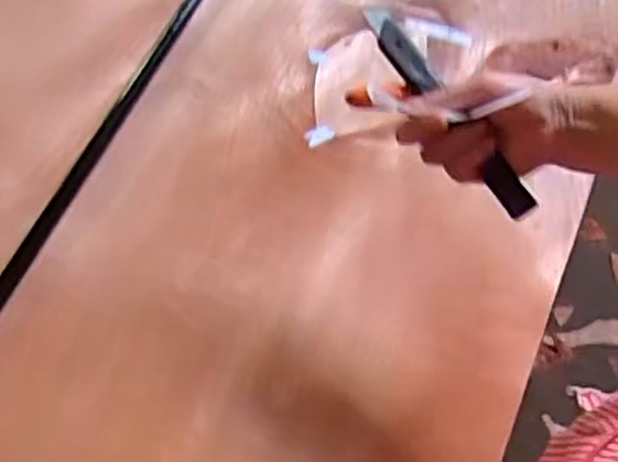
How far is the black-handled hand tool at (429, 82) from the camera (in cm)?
52.7
